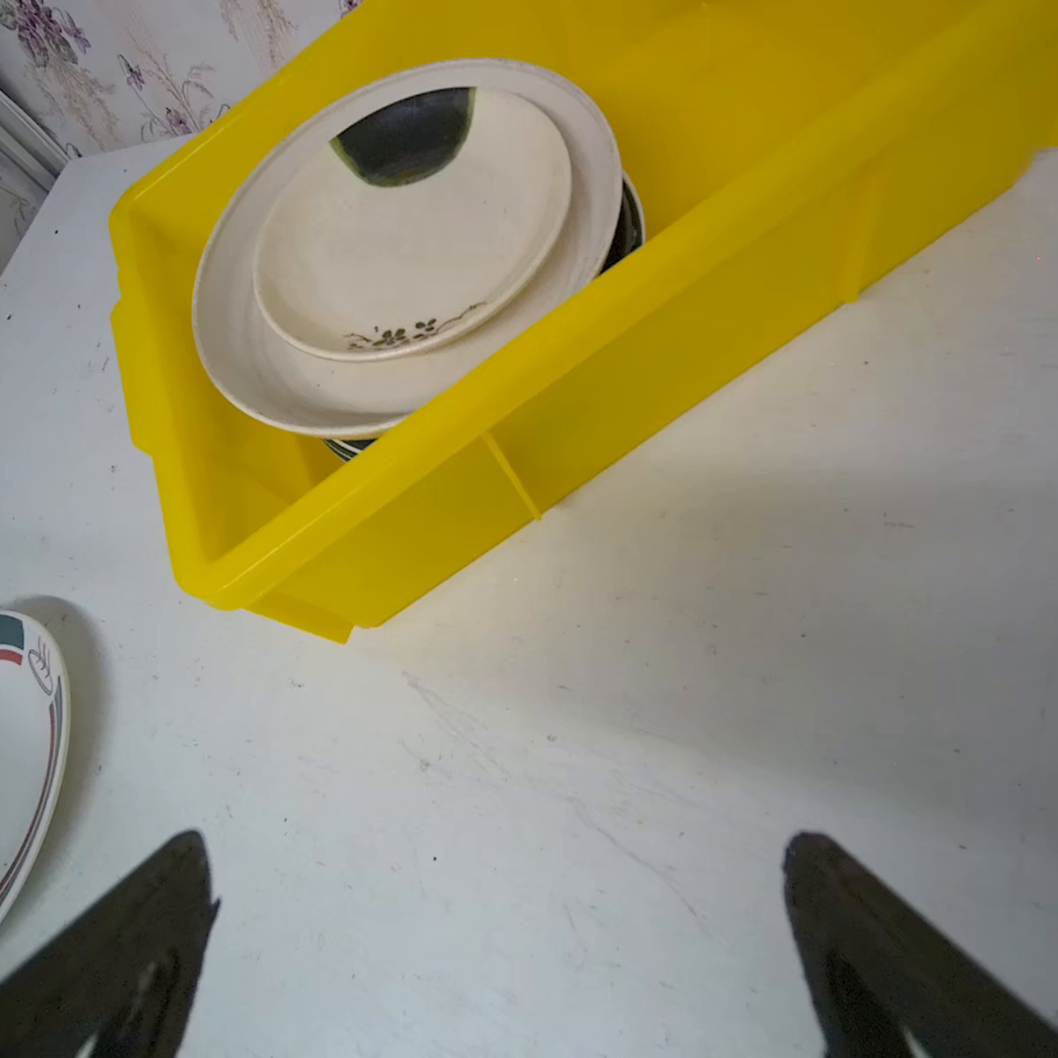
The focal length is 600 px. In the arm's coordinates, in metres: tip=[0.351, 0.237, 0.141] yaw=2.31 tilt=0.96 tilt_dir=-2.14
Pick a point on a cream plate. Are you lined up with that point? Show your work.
Cream plate: pixel (413, 248)
Spot straight below the gripper: (620, 842)
Offset right in the picture ≈ -0.063 m
Offset up in the picture ≈ 0.234 m
Picture right, in the arm's axes = (cos(yaw), sin(yaw)) = (cos(2.31), sin(2.31)) = (-0.674, 0.739)
Picture up, in the arm's axes = (-sin(yaw), cos(yaw)) = (-0.739, -0.674)
Move = offset right × picture right + offset up × picture up = -0.063 × (-0.674, 0.739) + 0.234 × (-0.739, -0.674) = (-0.130, -0.204) m
Goal = tip + move = (0.351, 0.237) + (-0.130, -0.204) = (0.221, 0.033) m
Distance to move = √((-0.130)² + (-0.204)²) = 0.242 m
Lined up (within 0.02 m)? 0.242 ≥ 0.02, so no
